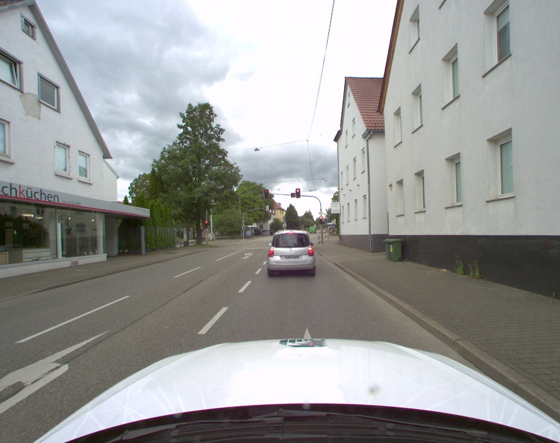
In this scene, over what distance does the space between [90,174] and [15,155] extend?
14.6 ft

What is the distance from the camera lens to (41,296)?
8.33m

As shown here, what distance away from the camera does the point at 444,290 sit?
19.8ft

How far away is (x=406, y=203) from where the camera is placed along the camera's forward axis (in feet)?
37.2

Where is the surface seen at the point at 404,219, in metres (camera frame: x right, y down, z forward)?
(5.24, -0.08, 11.57)

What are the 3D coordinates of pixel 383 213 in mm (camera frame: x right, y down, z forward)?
(6165, -445, 16347)

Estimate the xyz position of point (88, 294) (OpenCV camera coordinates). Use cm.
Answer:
(-528, 201, 822)

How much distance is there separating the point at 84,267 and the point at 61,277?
2835mm

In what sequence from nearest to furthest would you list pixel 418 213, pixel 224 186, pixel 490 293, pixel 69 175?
pixel 490 293
pixel 418 213
pixel 69 175
pixel 224 186

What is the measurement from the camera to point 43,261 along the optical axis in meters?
13.2

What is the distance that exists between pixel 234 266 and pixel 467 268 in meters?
9.14

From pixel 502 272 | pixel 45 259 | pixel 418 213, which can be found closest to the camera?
pixel 502 272

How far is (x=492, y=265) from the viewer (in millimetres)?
6440

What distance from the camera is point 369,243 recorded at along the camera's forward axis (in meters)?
16.6

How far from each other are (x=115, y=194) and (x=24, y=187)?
2942 cm

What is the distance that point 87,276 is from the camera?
38.0ft

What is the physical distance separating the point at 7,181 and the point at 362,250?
17.6 metres

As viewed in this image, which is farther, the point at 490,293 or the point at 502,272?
the point at 502,272

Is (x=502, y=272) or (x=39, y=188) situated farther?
(x=39, y=188)

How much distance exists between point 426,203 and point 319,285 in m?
5.00

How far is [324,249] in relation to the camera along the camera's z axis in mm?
20854

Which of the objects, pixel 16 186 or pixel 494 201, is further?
pixel 16 186

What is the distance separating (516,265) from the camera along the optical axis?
574cm
